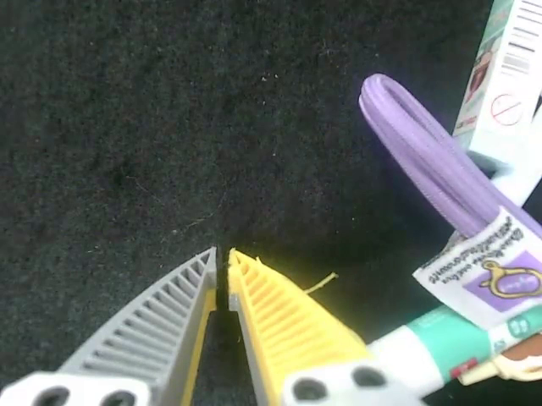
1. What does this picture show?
A gripper with one grey and one yellow ribbed finger is over a dark surface, with a purple looped cord and some packaged items on the right.
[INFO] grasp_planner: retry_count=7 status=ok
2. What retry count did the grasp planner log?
The grasp planner logged a retry count of 7.
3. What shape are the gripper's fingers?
Tapered, narrowing to a point.
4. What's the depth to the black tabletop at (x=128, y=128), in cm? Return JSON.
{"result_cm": 14.3}
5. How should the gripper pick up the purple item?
Pinch it across the cord, away from the label.
